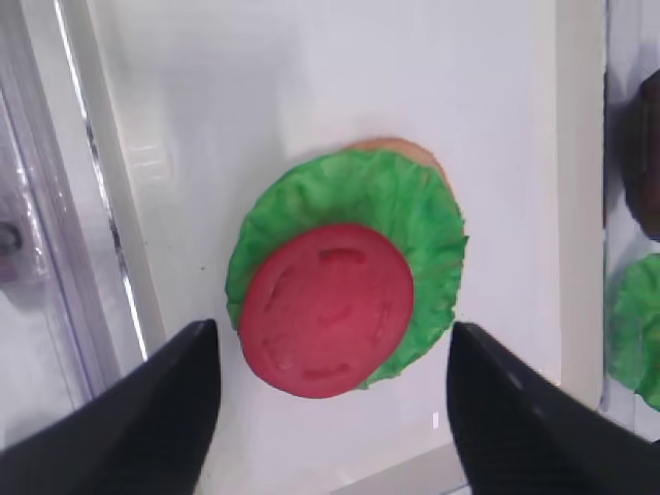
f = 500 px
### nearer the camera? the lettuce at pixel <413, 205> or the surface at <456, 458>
The lettuce at pixel <413, 205>.

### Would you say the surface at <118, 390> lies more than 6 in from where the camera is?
No.

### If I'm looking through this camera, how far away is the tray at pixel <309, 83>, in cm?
22.7 cm.

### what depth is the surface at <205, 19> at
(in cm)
20.7 cm.

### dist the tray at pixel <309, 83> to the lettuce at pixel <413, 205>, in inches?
2.9 in.

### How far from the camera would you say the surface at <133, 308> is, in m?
0.220 m.

